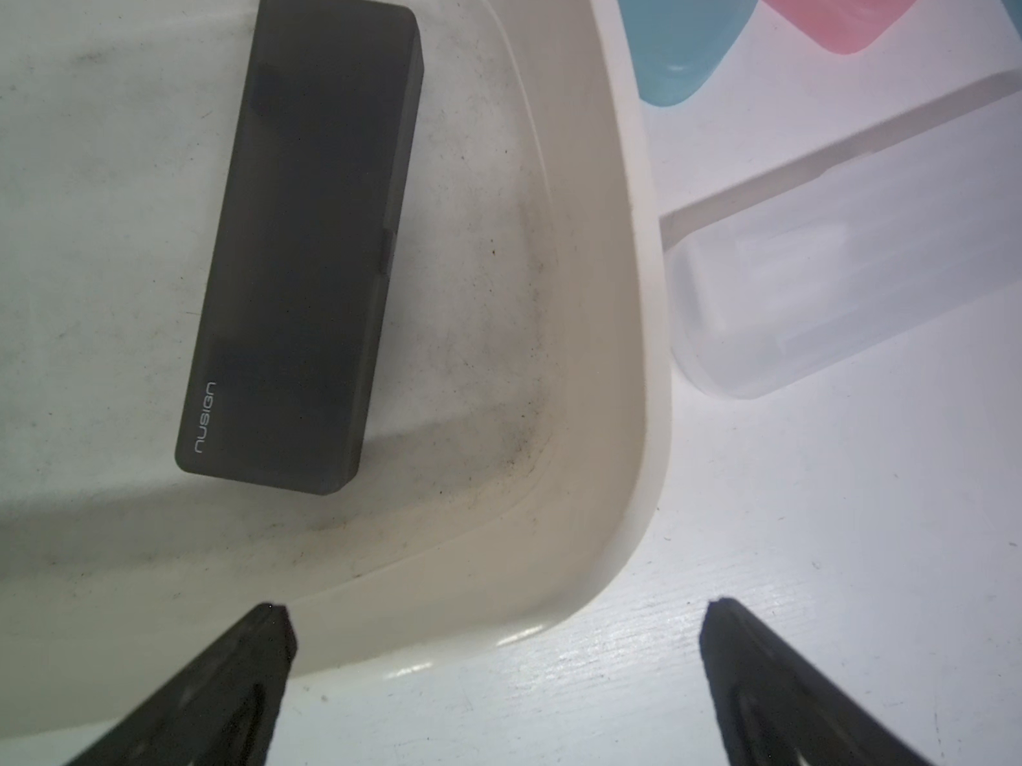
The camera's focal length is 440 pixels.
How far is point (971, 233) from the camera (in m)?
0.207
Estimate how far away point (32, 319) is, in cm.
20.3
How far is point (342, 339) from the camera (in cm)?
17.5
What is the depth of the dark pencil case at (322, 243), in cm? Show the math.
Physical size: about 7.0 cm
Edge pixels: (218, 226), (392, 255)
Size in pixels = sqrt((392 - 218)^2 + (255 - 226)^2) = 176 px
Distance from the camera = focal length * physical size / size in pixels = 440 * 7.0 / 176 = 17.5 cm
